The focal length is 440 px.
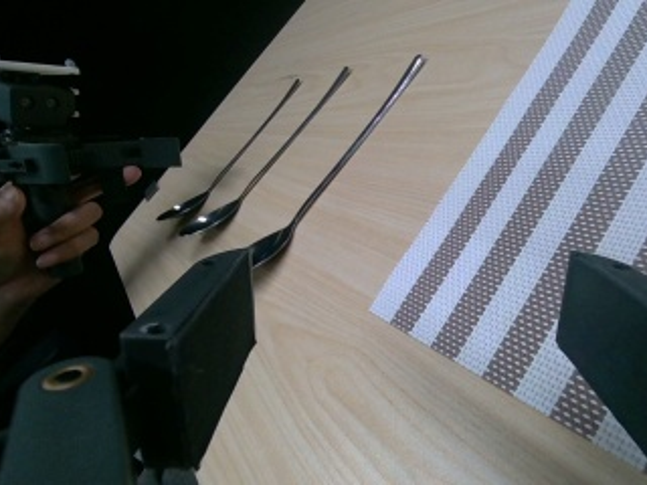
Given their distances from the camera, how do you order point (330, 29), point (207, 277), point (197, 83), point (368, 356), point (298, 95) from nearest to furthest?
point (207, 277) → point (368, 356) → point (298, 95) → point (330, 29) → point (197, 83)

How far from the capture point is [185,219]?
1.370 feet

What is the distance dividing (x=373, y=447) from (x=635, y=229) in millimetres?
104

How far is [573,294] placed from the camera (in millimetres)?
88

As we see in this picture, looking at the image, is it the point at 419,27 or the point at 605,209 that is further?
the point at 419,27

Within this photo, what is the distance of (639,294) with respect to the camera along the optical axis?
2.64 inches

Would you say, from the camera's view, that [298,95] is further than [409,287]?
Yes

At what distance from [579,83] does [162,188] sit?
0.482 m

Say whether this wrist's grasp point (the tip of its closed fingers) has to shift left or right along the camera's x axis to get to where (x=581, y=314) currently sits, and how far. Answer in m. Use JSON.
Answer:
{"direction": "right", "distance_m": 0.033}

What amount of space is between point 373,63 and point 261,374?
23.7cm

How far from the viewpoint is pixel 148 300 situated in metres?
0.358

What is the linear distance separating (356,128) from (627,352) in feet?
0.763

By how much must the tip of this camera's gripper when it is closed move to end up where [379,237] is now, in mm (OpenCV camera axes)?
(7, -9, 89)

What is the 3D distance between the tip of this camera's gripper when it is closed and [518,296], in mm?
49

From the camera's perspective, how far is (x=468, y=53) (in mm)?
238

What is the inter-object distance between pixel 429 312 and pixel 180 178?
425mm

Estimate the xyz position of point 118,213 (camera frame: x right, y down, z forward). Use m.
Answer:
(-0.485, -0.070, 1.091)

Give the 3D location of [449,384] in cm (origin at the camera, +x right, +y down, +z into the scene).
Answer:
(3.9, 4.4, 13.3)

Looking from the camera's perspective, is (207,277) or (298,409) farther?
(298,409)

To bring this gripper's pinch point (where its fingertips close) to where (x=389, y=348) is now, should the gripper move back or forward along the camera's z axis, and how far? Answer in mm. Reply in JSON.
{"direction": "forward", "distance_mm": 47}

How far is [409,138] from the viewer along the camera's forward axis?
0.231 metres

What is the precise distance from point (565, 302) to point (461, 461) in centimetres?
5.6

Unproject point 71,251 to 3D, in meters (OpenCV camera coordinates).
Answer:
(-0.199, 0.007, 0.367)

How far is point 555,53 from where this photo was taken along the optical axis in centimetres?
18.6

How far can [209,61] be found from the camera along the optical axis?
1122 mm

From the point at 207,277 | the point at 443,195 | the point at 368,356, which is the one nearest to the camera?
the point at 207,277

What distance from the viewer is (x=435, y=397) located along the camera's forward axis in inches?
5.28
